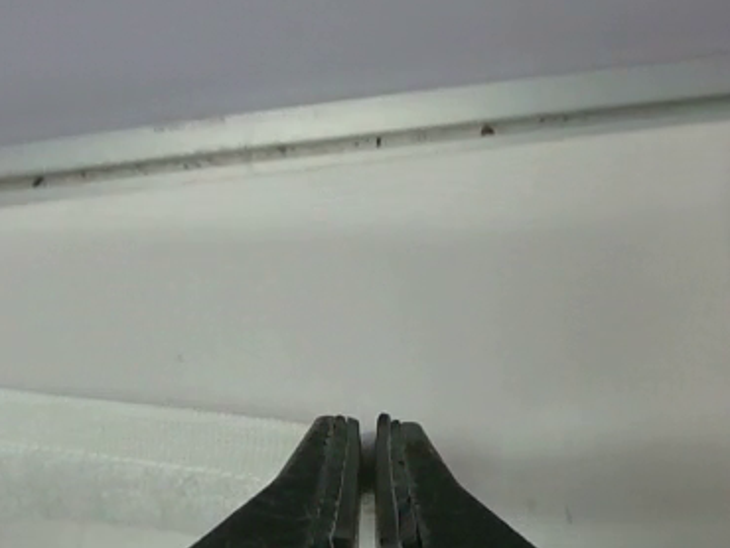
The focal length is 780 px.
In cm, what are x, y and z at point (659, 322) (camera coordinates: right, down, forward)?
(12.9, 2.1, 33.6)

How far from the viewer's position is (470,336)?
1.155 ft

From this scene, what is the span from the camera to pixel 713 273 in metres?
0.338

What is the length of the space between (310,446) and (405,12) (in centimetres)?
24.6

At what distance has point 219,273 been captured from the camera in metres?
0.388

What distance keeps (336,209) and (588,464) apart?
0.550 feet

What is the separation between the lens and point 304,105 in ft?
1.315

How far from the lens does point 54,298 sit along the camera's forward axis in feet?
1.325

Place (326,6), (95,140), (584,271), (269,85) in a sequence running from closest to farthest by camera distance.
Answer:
(326,6) → (584,271) → (269,85) → (95,140)

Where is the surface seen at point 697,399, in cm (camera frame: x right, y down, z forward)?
(14.1, 5.3, 32.3)

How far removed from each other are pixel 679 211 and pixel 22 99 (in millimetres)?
321

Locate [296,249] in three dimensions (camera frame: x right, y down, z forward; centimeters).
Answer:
(-3.3, -1.2, 38.3)

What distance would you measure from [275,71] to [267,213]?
0.225 ft

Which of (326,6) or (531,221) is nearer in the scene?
(326,6)

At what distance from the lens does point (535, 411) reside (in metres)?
0.336

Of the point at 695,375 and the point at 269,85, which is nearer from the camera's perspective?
the point at 695,375

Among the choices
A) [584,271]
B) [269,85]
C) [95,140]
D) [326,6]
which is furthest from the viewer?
[95,140]

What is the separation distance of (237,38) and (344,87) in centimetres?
6.2

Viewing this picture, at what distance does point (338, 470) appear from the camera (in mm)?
109

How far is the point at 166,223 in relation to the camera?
403 mm

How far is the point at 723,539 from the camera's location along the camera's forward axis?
304 millimetres

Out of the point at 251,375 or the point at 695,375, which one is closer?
the point at 695,375

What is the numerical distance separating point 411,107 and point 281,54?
0.072 meters
